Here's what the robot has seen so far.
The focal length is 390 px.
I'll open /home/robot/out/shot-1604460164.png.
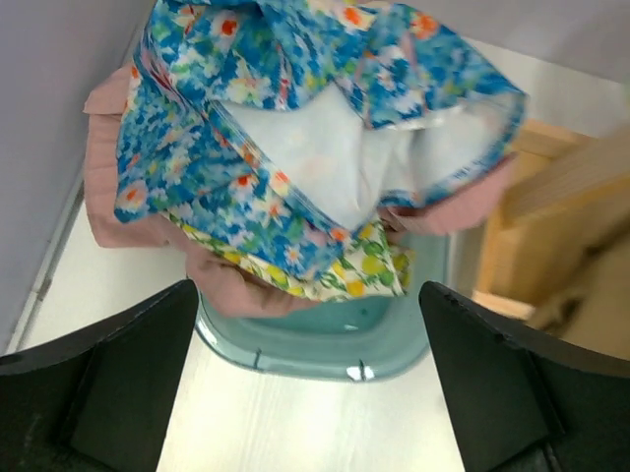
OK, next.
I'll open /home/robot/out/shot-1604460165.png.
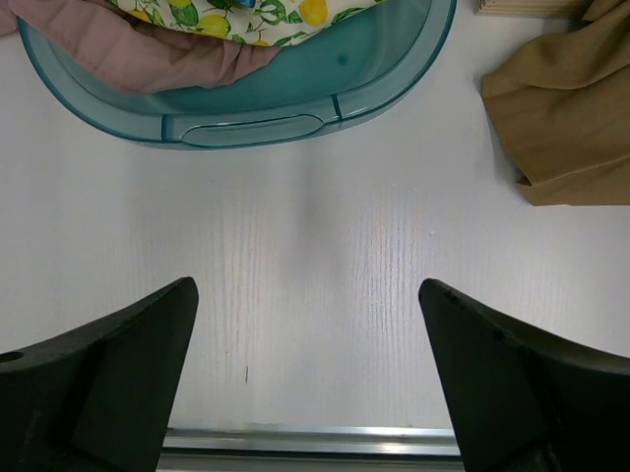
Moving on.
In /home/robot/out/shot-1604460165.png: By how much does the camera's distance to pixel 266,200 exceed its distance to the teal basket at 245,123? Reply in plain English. Roughly 8.3 centimeters.
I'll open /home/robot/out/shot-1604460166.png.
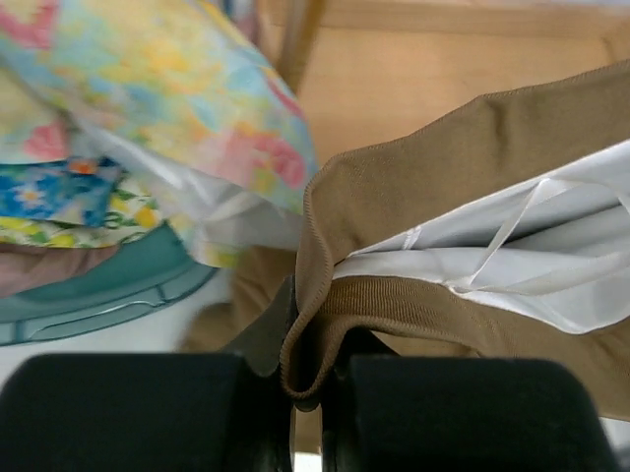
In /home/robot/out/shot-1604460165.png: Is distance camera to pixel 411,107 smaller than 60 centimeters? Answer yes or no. Yes
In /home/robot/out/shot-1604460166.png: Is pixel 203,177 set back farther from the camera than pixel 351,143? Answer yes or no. No
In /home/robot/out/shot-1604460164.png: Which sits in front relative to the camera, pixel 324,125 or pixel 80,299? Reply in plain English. The closer one is pixel 324,125.
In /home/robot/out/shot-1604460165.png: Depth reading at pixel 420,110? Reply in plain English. The camera is 29.9 centimeters from pixel 420,110.
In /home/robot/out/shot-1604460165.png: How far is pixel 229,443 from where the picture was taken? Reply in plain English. Looks like 32.0 centimeters.
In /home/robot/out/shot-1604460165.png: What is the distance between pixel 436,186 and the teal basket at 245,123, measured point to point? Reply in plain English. ~16.0 centimeters
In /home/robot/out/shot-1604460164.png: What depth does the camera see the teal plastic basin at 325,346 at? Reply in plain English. About 40.5 centimeters.
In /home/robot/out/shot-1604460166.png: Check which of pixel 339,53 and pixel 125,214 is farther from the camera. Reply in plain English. Looks like pixel 339,53.
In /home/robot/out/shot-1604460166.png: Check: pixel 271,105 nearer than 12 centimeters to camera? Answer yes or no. No
